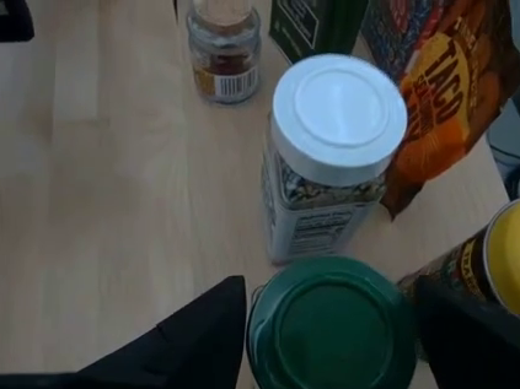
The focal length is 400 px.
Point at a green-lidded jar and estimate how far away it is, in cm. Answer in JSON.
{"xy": [331, 344], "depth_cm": 8.1}
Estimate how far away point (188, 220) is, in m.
0.376
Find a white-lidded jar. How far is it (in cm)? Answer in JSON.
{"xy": [337, 123], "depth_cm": 12.9}
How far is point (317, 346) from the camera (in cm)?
8.1
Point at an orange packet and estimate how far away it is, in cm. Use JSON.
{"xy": [453, 85], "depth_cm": 17.2}
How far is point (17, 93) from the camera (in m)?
0.408
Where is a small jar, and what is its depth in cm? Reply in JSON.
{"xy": [225, 49], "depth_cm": 21.2}
